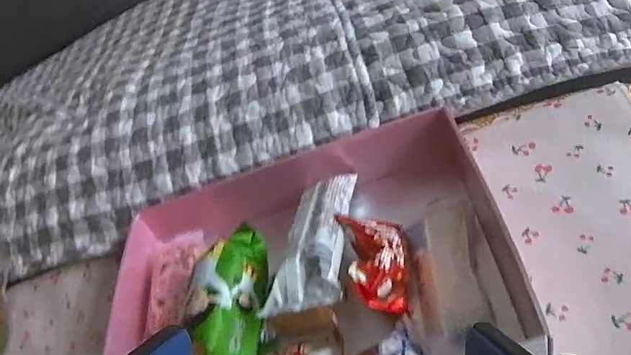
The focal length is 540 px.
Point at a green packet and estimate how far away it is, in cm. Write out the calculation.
Pixel: (230, 279)
Endpoints: (187, 311), (262, 321)
Apparent span = √((262 - 187)² + (321 - 311)²) = 76 px
Physical span ≈ 4.5 cm
Depth = focal length × physical span / apparent span = 540 × 4.5 / 76 = 32.0 cm
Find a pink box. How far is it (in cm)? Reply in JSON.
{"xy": [410, 162], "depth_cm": 39.0}
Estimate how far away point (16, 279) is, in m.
0.473
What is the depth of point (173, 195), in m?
0.424
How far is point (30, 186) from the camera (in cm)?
46.6
